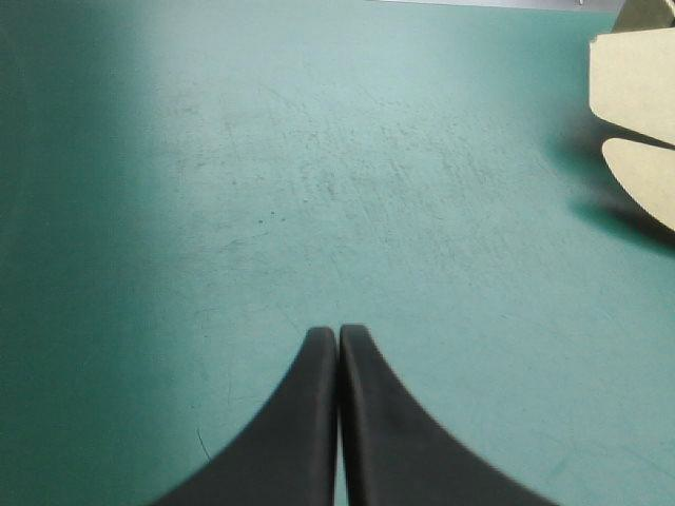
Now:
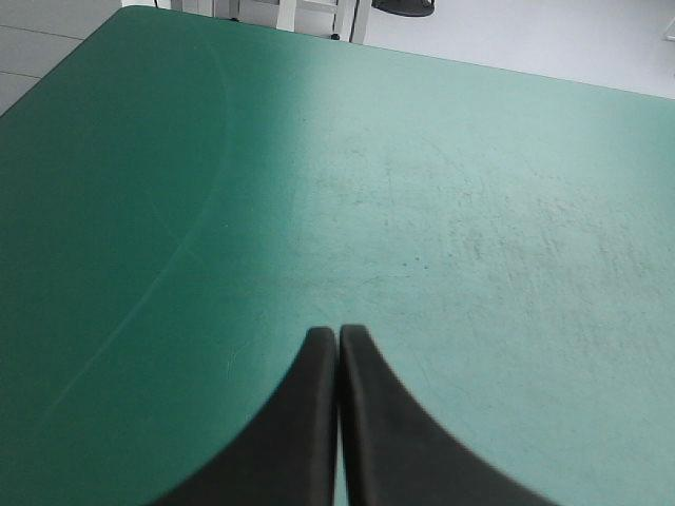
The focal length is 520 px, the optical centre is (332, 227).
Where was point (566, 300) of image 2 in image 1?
[420, 221]
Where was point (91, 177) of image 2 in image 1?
out of view
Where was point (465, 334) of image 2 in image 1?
[331, 278]
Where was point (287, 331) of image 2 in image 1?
[141, 324]
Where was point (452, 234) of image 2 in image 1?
[305, 179]
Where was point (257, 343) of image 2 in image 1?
[108, 345]
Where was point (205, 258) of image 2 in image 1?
[27, 266]
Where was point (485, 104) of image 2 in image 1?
[318, 38]
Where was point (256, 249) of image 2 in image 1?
[90, 241]
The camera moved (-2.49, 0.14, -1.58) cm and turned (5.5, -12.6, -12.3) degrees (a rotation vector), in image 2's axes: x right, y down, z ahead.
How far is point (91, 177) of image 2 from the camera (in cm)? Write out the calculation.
Same point in image 1: out of view, so can't triangulate
Depth by eye ~ 39.9 cm
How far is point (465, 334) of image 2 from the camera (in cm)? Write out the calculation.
Same point in image 1: (331, 278)
Lens distortion: small
With the camera's turn undone = (331, 278) rotated by (-5.5, 12.6, 12.3) degrees = (430, 342)
Shift in x = 430 - 465 = -35 px
Pixels from centre = 430 - 332 = 98 px
Depth = (focal length * move right - pixels from centre * move ahead) / shift = (520 * (-2.49) - 98 * (-1.58)) / (-35) = (-1294.8 - (-154.84)) / (-35) = -1139.96 / (-35) = 32.6 cm
